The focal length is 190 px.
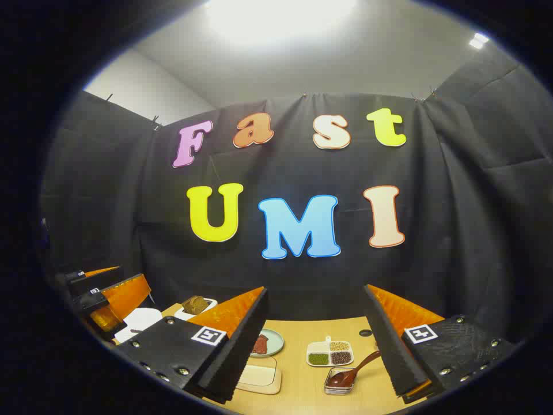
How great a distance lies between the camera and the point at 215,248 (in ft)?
2.803

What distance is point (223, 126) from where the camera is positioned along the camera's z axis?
944 mm

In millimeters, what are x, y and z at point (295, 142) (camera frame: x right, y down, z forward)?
(81, -360, 854)

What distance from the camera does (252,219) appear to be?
834mm

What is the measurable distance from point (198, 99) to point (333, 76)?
1.755 metres

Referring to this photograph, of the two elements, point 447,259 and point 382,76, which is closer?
point 447,259

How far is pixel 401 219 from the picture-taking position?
682 millimetres

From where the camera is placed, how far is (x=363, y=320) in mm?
583

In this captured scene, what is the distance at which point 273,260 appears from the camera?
795 millimetres

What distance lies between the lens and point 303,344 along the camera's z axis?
501 mm

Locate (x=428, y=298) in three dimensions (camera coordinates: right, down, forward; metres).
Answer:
(0.668, 0.487, 0.528)

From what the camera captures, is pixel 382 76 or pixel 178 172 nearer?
pixel 178 172

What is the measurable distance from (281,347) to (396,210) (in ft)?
2.636

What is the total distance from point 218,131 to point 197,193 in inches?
16.32

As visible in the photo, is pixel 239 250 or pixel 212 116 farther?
pixel 212 116

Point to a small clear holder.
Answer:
[340,382]

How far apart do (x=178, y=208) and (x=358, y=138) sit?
102.3cm

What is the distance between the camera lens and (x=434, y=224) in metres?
0.598
